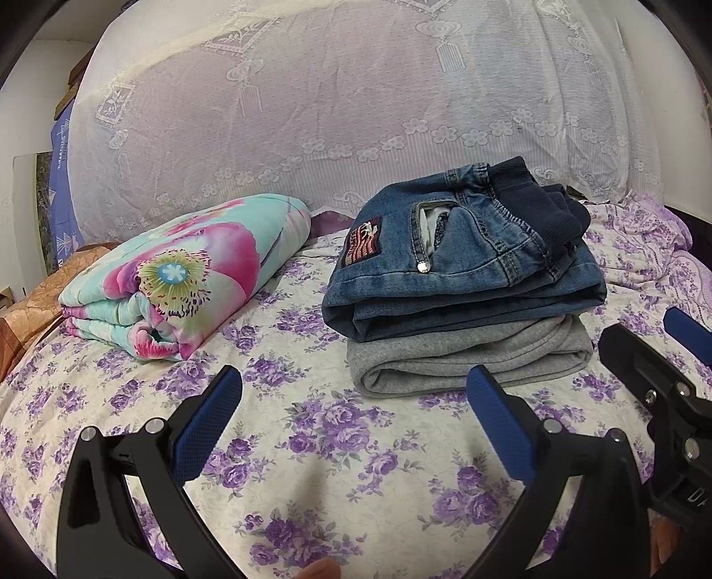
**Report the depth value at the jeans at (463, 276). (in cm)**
18 centimetres

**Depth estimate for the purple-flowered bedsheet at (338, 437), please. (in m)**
0.18 metres

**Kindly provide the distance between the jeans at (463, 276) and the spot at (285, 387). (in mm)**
172 millimetres

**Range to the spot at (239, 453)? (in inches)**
6 inches

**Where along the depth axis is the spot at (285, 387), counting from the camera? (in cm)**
23 centimetres

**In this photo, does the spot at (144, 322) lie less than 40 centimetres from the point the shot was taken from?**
yes

